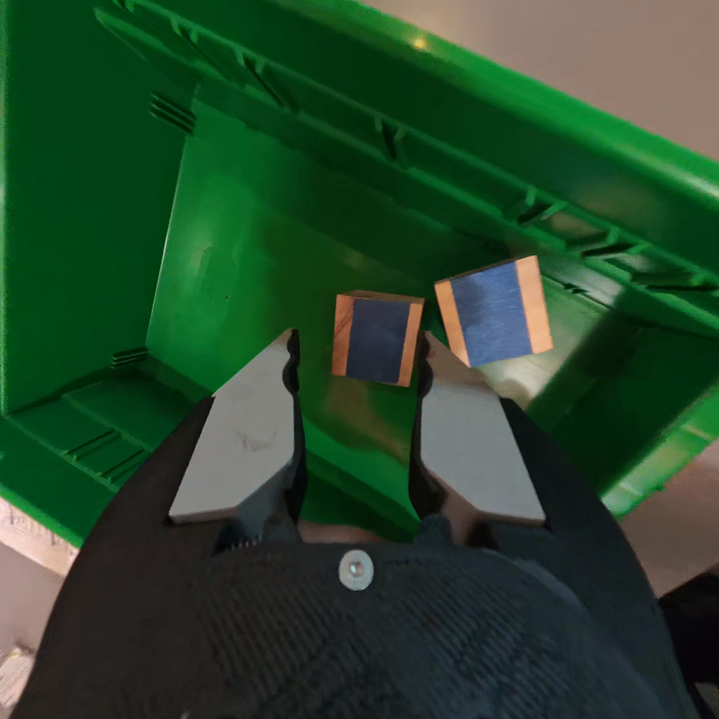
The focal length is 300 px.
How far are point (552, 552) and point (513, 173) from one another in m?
0.087

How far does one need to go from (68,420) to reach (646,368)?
0.999ft

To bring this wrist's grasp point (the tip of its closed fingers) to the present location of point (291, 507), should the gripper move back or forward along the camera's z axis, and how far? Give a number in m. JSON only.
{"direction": "back", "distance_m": 0.077}

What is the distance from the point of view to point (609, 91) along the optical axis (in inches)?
5.00

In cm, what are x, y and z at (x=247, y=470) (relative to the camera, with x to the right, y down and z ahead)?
(-2.6, 2.6, 7.0)

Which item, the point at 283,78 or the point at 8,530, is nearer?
the point at 283,78

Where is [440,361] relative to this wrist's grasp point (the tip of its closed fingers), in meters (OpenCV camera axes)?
(0.029, 0.015, -0.045)

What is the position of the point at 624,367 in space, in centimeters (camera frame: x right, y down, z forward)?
(12.9, 0.4, 14.6)

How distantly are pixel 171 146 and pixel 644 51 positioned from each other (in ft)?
0.740

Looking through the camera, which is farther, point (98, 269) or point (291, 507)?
point (98, 269)

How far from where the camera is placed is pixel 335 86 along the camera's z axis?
0.266ft

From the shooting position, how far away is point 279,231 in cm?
17.6

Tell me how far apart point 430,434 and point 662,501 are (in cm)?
18.6

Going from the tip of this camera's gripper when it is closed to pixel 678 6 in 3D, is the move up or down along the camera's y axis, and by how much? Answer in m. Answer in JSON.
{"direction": "up", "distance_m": 0.121}

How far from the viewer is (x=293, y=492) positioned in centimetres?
7.2

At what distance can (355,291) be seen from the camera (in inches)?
6.29

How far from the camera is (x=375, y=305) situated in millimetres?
125

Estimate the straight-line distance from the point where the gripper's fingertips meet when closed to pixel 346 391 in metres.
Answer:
0.056

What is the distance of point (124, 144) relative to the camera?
149 millimetres

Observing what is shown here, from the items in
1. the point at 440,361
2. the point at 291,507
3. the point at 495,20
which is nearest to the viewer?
the point at 291,507

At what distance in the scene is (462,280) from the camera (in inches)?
4.86

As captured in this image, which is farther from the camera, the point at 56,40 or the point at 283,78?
the point at 56,40

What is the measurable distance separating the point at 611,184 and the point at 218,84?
0.147m

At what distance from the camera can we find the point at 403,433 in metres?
0.194

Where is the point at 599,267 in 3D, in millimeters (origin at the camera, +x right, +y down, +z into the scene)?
(84, -32, 105)

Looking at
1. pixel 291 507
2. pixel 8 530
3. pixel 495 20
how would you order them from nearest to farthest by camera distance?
pixel 291 507
pixel 495 20
pixel 8 530

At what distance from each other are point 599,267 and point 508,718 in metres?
0.122
